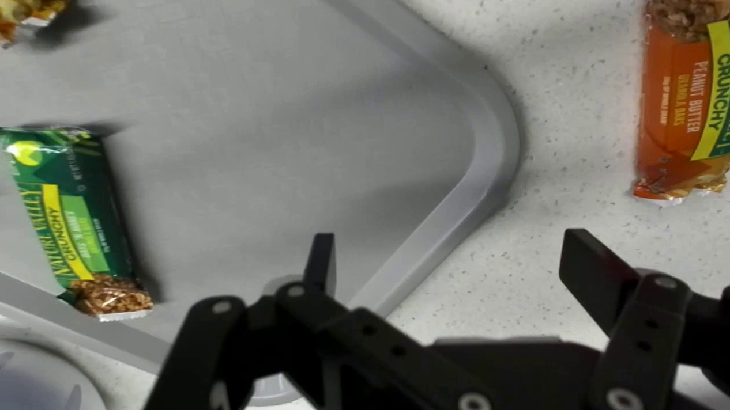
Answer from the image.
**Question:** Checking: how far is the orange peanut butter granola bar at 683,113 from my camera right now? Say it as you would aloud.
**Answer:** Twenty centimetres

**Question:** I want to know how far the gray tray at 256,142 is from the camera. Say it as you would aloud.
**Answer:** Twenty-three centimetres

**Question:** What is the distance between the camera and the point at 512,68? Say it as you would aloud.
**Answer:** Twenty-one centimetres

**Question:** How far off is the point at 657,141 from the green granola bar at 71,221? Say it as you would aloud.
**Answer:** Thirty-two centimetres

**Question:** How far off is the orange peanut butter granola bar at 683,113 from the gray tray at 256,142? Say it as you would aloud.
**Answer:** Twenty-two centimetres

